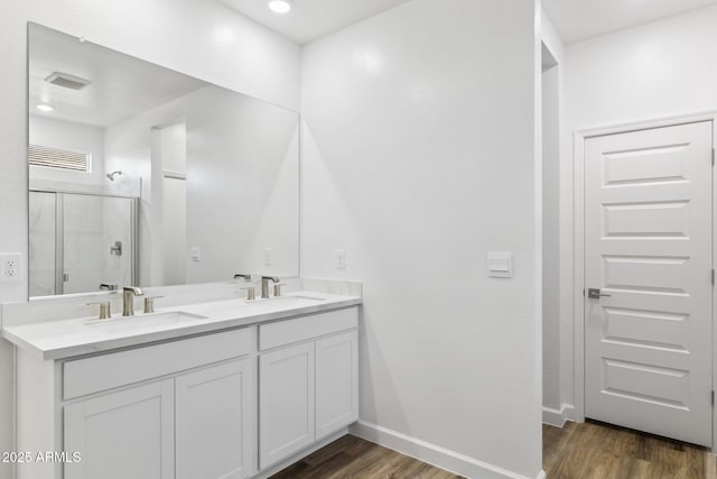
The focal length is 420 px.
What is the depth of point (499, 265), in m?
2.133
